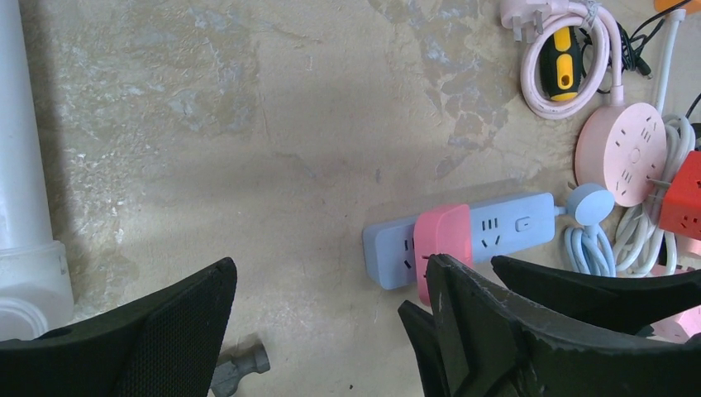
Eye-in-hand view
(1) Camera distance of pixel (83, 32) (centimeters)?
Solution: 19.0
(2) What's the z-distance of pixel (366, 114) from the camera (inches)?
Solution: 10.2
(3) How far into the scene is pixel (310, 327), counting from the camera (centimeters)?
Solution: 25.7
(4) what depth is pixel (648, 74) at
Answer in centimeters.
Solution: 36.9
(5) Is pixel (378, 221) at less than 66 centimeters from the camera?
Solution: yes
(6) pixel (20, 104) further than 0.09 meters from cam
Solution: yes
